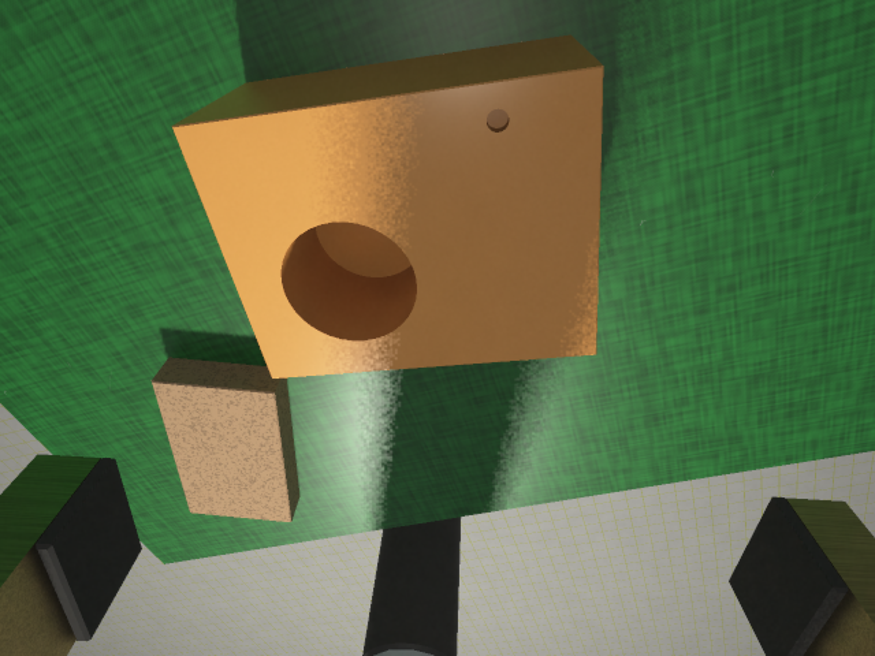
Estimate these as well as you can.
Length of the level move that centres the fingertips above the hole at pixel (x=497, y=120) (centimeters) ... 4
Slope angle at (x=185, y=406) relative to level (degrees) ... 0
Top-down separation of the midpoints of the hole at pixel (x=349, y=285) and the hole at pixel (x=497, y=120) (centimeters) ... 8
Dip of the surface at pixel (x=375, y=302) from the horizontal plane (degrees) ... 90
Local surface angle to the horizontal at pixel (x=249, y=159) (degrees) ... 0
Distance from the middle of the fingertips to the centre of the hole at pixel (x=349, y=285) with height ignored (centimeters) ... 5
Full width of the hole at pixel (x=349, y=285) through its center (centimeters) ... 5
